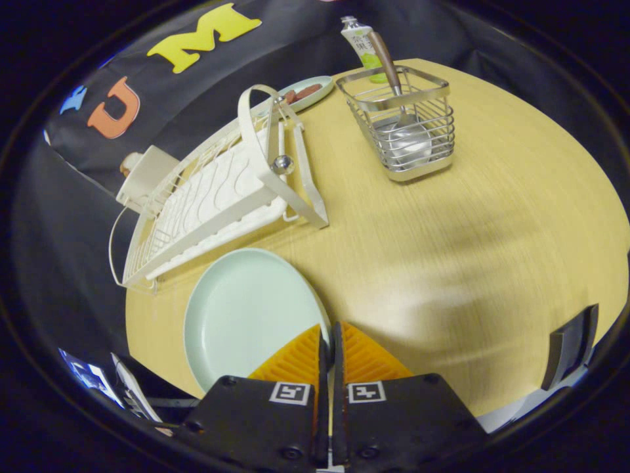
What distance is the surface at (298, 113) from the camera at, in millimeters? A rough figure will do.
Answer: 359
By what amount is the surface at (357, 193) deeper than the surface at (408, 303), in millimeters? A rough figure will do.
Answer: 69
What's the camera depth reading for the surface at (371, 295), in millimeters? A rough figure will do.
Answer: 146
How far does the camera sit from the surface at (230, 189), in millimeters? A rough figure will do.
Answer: 306
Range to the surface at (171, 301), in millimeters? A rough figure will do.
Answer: 278
